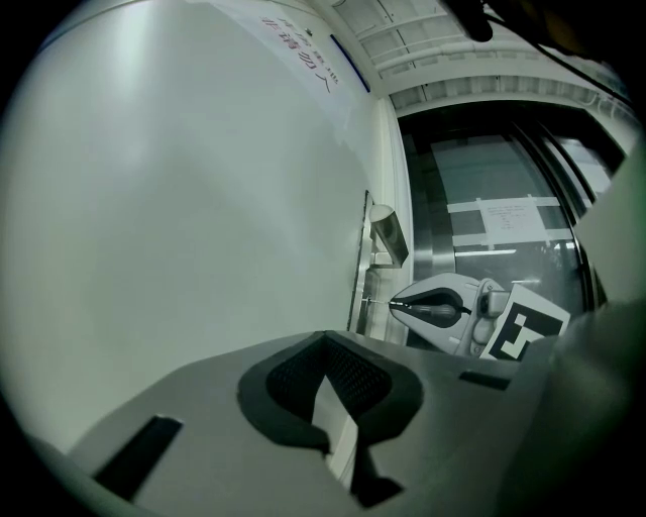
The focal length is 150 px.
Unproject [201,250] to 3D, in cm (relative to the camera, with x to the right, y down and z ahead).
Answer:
(-6.8, -0.4, 7.3)

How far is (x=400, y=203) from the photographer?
13.71 inches

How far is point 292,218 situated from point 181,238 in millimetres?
85

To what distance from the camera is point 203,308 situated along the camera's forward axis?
7.2 cm

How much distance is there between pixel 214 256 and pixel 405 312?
212 millimetres

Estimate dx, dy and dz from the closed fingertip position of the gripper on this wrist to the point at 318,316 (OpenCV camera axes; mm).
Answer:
(-12, 8, 43)

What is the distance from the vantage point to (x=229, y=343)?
8.2 cm

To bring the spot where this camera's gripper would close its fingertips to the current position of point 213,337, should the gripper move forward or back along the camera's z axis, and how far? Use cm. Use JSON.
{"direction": "back", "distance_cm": 3.5}

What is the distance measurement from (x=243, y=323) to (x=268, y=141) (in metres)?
0.14

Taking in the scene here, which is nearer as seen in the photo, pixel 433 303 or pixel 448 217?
pixel 433 303

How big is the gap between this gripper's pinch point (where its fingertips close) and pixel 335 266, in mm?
84

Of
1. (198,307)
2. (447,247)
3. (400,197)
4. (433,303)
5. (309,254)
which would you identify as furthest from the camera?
(447,247)

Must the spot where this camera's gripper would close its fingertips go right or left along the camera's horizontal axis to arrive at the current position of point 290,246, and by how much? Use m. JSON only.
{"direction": "left", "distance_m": 0.035}

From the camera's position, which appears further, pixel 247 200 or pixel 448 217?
pixel 448 217

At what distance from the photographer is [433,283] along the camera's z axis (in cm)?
17.1

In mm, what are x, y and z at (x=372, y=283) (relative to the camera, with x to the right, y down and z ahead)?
(83, 40, 238)

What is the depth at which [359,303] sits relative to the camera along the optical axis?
0.684 feet

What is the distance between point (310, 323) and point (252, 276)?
78 mm

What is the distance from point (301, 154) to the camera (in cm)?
13.7

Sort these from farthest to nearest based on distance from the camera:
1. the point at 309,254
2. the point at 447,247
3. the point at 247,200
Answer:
the point at 447,247 → the point at 309,254 → the point at 247,200

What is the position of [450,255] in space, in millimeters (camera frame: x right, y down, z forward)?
(519, -10, 505)

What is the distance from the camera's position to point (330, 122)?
17.9cm

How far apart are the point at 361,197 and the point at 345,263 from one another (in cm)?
12.9

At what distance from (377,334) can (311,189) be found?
253 mm

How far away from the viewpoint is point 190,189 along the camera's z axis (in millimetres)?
66

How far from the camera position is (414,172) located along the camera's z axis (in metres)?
0.68

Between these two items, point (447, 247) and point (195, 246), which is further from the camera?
point (447, 247)
